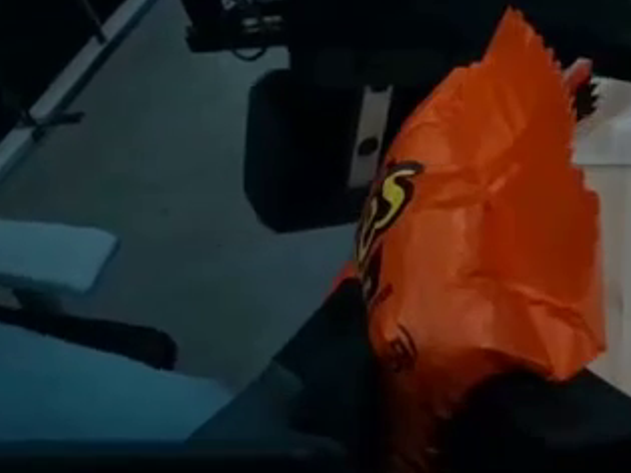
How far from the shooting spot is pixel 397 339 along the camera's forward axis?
0.253 feet

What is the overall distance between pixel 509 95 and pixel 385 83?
0.215 ft

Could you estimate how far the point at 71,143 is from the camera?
7.688 feet

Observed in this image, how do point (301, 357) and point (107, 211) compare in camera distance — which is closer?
point (301, 357)

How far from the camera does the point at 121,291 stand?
1769 millimetres

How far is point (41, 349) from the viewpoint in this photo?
0.70m

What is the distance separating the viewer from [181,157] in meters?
2.07

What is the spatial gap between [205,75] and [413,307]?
2.39 m

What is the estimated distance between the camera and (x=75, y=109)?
2.49 m

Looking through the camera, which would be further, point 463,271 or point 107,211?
point 107,211

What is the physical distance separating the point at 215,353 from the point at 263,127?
1.42 meters

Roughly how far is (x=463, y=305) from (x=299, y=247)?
1589mm

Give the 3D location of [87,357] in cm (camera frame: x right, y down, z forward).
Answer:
(-24.5, 12.9, 71.3)

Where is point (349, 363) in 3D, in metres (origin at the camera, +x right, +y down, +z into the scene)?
(0.004, 0.014, 0.075)

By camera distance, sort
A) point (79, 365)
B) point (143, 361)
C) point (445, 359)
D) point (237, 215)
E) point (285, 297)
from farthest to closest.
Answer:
1. point (237, 215)
2. point (285, 297)
3. point (143, 361)
4. point (79, 365)
5. point (445, 359)

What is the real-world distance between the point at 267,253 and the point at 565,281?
63.68 inches

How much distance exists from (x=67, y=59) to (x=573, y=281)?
290.0 cm

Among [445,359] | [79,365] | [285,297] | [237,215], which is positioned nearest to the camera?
[445,359]

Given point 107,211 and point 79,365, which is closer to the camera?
point 79,365

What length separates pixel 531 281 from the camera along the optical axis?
0.08m

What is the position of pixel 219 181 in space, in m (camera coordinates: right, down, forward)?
(-0.285, -0.165, 1.939)

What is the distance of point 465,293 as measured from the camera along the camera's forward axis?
7.7cm

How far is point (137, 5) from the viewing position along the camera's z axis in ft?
9.60
